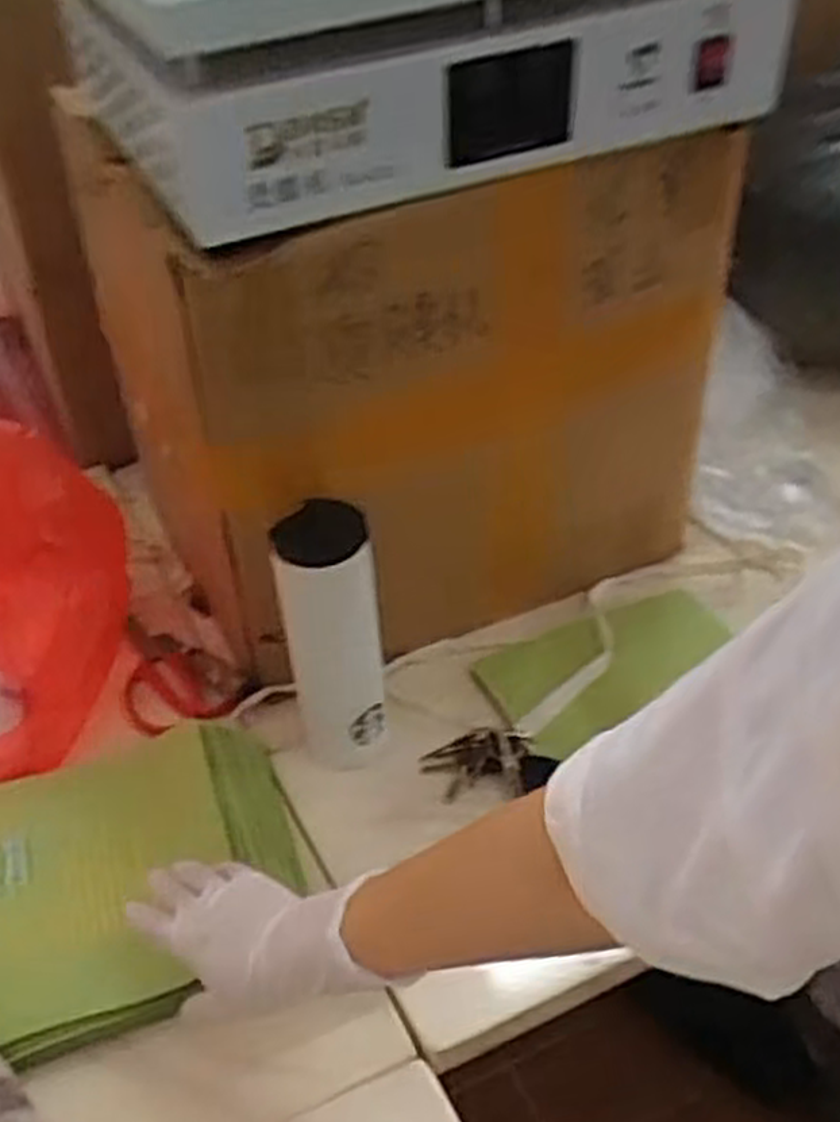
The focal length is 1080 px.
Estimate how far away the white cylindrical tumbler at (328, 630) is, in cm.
81.0
